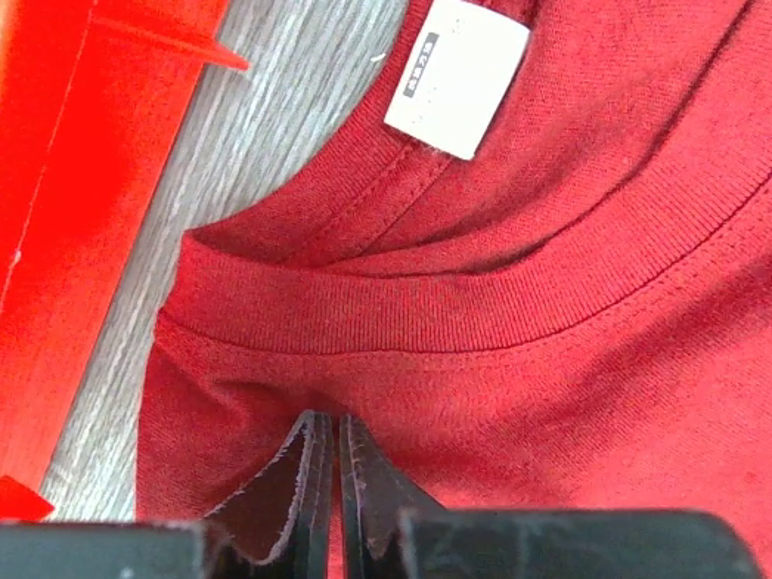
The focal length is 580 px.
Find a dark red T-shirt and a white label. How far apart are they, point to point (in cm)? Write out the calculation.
Dark red T-shirt: pixel (567, 318), depth ≈ 13.0 cm
White label: pixel (468, 49), depth ≈ 11.1 cm
Offset across the image ≈ 5.7 cm
Depth offset = 13.0 - 11.1 = 1.9 cm
Total distance = √(offset across the image² + depth offset²) = √(5.7² + 1.9²) = 6.0 cm
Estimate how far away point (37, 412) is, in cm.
15.6
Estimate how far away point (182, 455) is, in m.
0.16
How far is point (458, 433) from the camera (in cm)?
14.6
